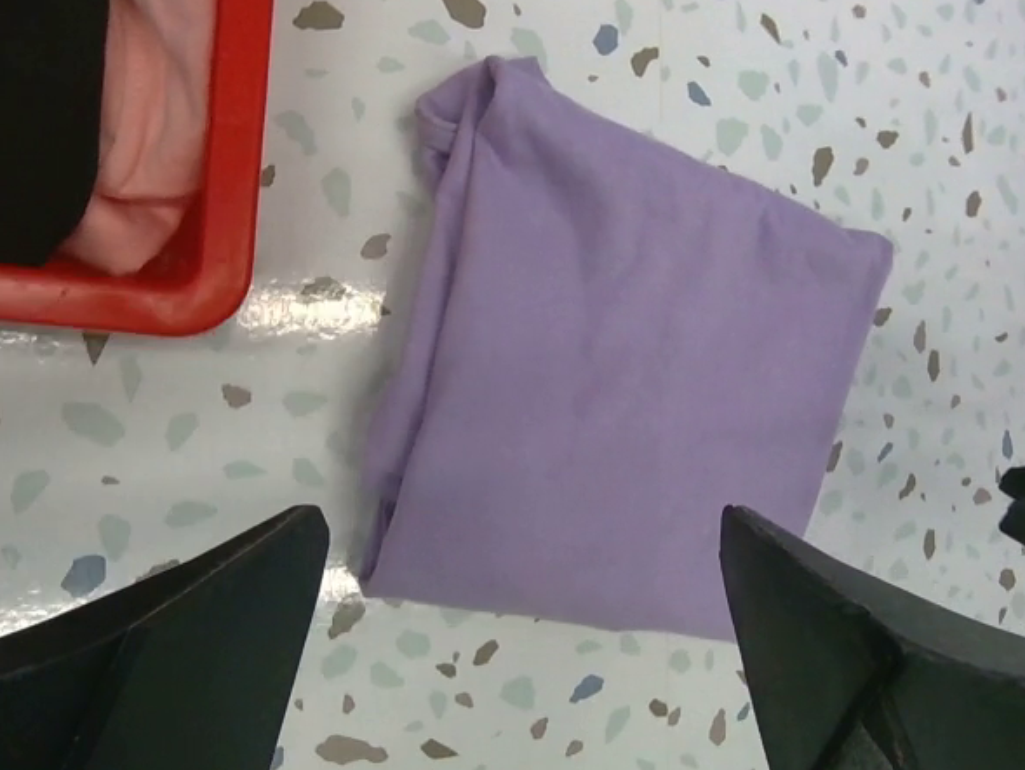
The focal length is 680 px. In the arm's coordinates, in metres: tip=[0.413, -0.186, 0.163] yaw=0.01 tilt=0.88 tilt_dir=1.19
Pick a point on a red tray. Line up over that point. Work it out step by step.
Red tray: at (192, 288)
Spot straight below the gripper: (396, 458)
Error right in the picture ≈ -0.066 m
Error up in the picture ≈ 0.055 m
Picture right, in the arm's axes = (cos(yaw), sin(yaw)) = (cos(0.01), sin(0.01)) = (1.000, 0.010)
Picture up, in the arm's axes = (-sin(yaw), cos(yaw)) = (-0.010, 1.000)
Move = error right × picture right + error up × picture up = -0.066 × (1.000, 0.010) + 0.055 × (-0.010, 1.000) = (-0.067, 0.054) m
Target = tip + move = (0.413, -0.186) + (-0.067, 0.054) = (0.346, -0.132) m
Length of the move = √((-0.067)² + 0.054²) = 0.086 m
Lined up already (within 0.02 m)? 0.086 ≥ 0.02, so no
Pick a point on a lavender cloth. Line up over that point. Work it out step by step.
Lavender cloth: at (637, 333)
Spot straight below the gripper: (396, 458)
Error right in the picture ≈ 0.108 m
Error up in the picture ≈ 0.051 m
Picture right, in the arm's axes = (cos(yaw), sin(yaw)) = (cos(0.01), sin(0.01)) = (1.000, 0.010)
Picture up, in the arm's axes = (-sin(yaw), cos(yaw)) = (-0.010, 1.000)
Move = error right × picture right + error up × picture up = 0.108 × (1.000, 0.010) + 0.051 × (-0.010, 1.000) = (0.107, 0.052) m
Target = tip + move = (0.413, -0.186) + (0.107, 0.052) = (0.520, -0.134) m
Length of the move = √(0.107² + 0.052²) = 0.119 m
Lined up already (within 0.02 m)? 0.119 ≥ 0.02, so no
